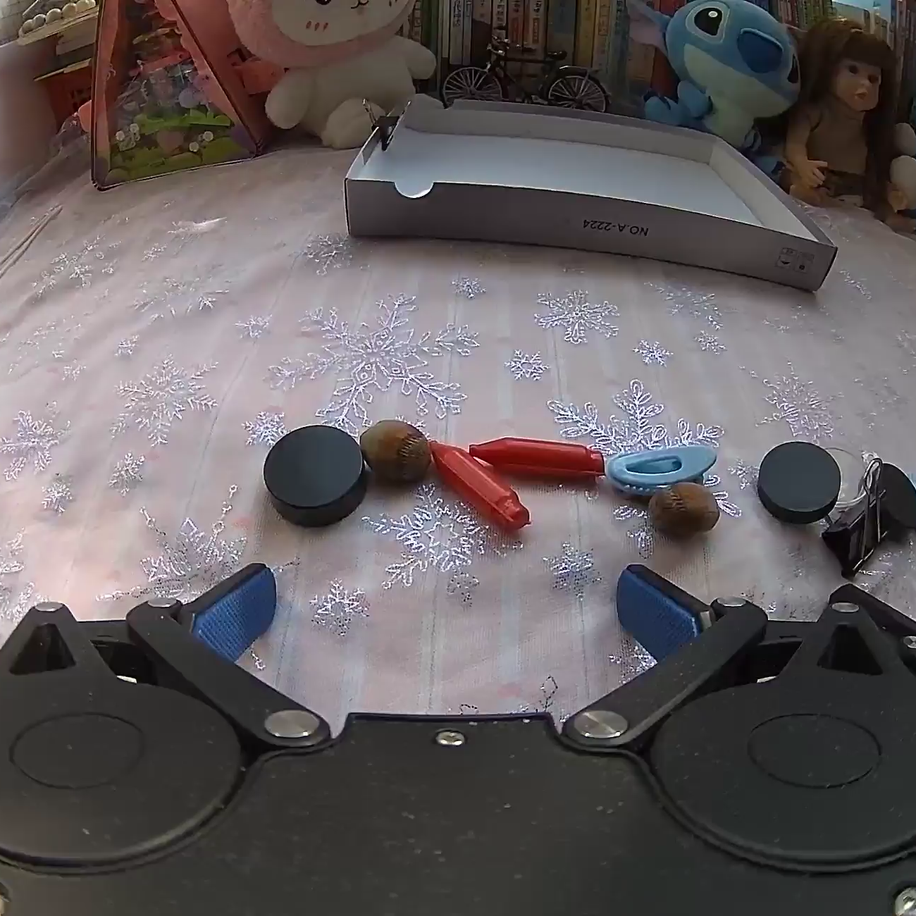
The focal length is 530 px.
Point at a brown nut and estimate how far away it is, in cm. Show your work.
Location: (397, 451)
Endpoints: (390, 420), (402, 485)
Size in pixels = √((402 − 390)² + (485 − 420)²) = 66 px
Actual size ≈ 2.2 cm
Depth = focal length × actual size ÷ size in pixels = 530 × 2.2 ÷ 66 = 17.7 cm
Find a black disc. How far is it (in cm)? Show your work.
Location: (315, 485)
Endpoints: (269, 493), (363, 458)
Size in pixels = √((363 − 269)² + (493 − 458)²) = 100 px
Actual size ≈ 3.2 cm
Depth = focal length × actual size ÷ size in pixels = 530 × 3.2 ÷ 100 = 17.0 cm
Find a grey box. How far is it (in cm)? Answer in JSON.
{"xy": [587, 221], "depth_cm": 26.0}
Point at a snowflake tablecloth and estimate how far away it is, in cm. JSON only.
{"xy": [99, 394], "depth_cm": 19.8}
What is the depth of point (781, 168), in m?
0.39
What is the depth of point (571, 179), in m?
0.35
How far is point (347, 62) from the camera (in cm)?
35.7
